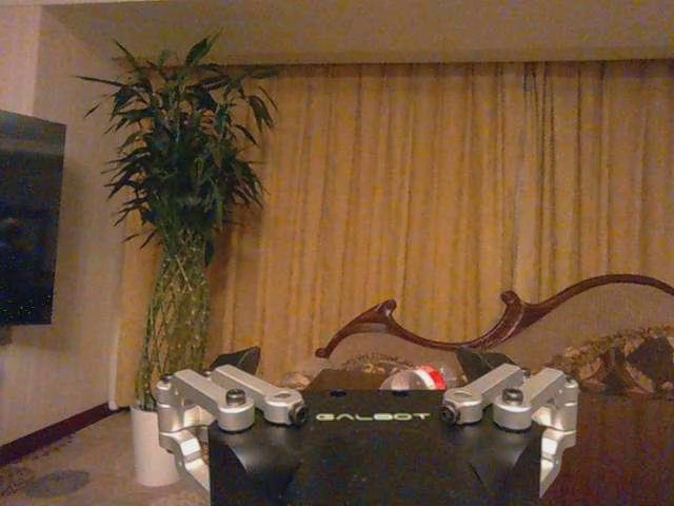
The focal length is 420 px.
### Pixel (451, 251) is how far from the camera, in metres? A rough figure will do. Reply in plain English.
In this image, the depth of pixel (451, 251) is roughly 2.5 m.

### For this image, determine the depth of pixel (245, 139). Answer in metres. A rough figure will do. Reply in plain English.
The image puts pixel (245, 139) at a depth of 2.7 m.

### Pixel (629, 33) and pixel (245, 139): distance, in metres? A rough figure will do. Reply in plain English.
Straight-line distance, pixel (629, 33) to pixel (245, 139): 2.2 m.

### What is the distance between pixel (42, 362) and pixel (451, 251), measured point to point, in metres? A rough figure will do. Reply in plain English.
As the crow flies, pixel (42, 362) to pixel (451, 251) is 2.3 m.

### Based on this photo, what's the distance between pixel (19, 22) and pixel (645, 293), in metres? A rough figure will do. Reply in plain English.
A string stretched from pixel (19, 22) to pixel (645, 293) would measure 3.2 m.

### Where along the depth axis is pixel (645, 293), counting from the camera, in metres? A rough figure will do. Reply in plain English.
The depth at pixel (645, 293) is 1.8 m.

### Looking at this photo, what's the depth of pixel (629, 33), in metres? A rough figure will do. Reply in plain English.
The z-distance from the camera to pixel (629, 33) is 2.1 m.

